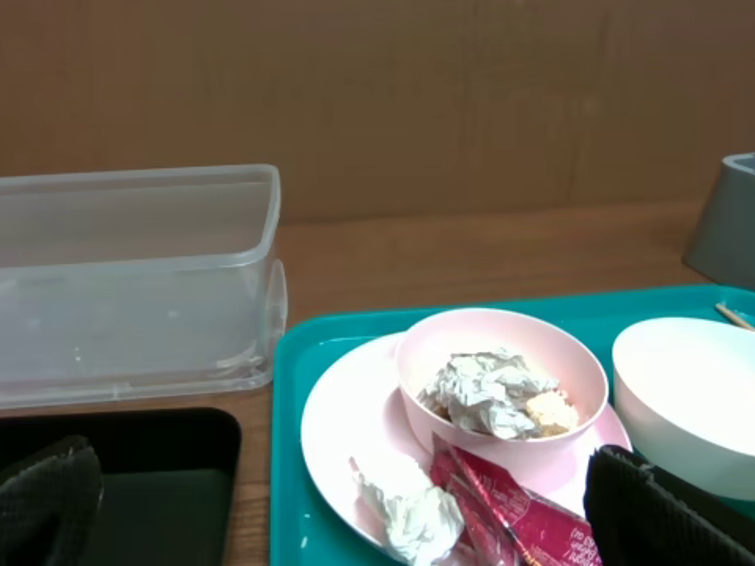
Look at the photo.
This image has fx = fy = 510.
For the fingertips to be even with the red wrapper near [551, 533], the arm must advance 8.3 cm.
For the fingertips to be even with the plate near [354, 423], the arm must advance 18.0 cm.
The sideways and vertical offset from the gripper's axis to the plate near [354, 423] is 0.6 cm to the right and 14.7 cm down.
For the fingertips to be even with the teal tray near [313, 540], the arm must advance 10.7 cm.
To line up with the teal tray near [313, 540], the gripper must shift left.
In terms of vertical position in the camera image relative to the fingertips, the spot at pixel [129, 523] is further down.
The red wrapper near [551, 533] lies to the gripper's right.
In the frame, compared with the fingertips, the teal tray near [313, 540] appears lower.
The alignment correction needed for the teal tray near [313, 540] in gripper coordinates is 1.6 cm to the left and 16.1 cm down.
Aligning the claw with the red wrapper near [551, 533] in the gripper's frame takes 9.2 cm to the right and 12.5 cm down.
